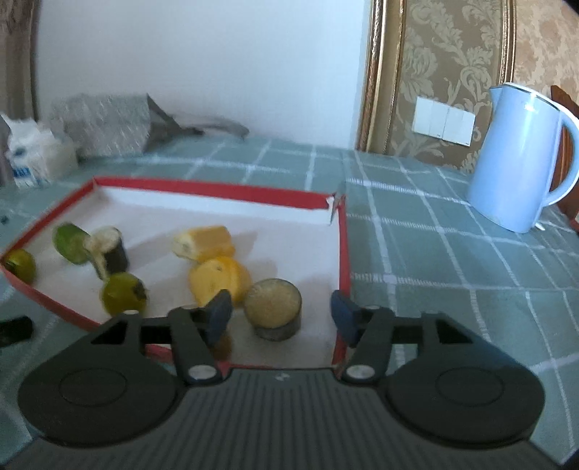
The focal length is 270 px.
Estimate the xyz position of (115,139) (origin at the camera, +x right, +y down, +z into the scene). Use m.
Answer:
(-0.325, -0.177, 0.439)

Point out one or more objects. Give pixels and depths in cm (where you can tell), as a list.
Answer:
- dark round eggplant slice [273, 309]: 15.9 cm
- light blue kettle [520, 158]

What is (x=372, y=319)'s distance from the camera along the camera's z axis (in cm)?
8.4

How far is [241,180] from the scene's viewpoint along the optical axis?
15.08 inches

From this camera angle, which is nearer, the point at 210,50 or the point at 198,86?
the point at 210,50

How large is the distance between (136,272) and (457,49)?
76.6 cm

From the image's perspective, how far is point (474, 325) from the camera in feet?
0.60

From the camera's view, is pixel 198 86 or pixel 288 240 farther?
pixel 198 86

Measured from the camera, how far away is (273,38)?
1.884 feet

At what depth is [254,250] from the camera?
0.816 ft

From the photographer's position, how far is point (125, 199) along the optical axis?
30.5 centimetres

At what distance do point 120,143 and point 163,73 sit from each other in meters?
0.36

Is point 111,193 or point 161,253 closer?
point 161,253

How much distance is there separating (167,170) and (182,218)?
168mm

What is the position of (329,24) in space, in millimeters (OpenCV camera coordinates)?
(123, -524, 536)

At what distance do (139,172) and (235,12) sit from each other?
0.51 meters

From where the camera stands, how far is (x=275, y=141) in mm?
551

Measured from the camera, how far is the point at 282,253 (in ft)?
0.81
